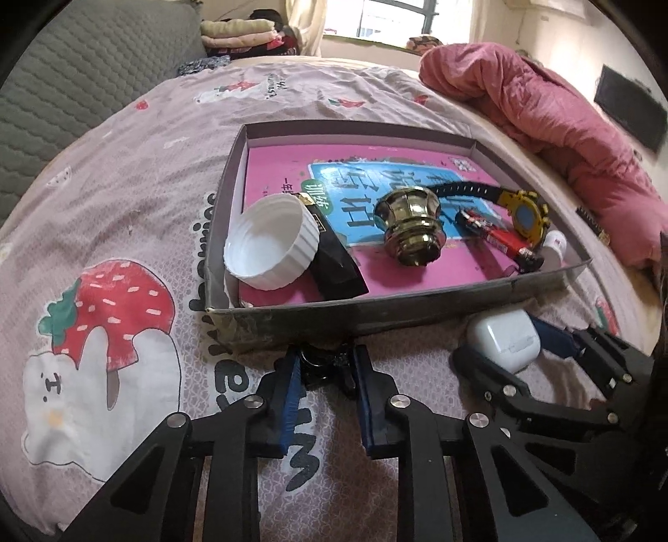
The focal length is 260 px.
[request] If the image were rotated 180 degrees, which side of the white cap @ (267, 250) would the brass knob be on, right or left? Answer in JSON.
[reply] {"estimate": "left"}
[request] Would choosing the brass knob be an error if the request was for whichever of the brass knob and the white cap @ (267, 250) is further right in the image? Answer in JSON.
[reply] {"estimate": "no"}
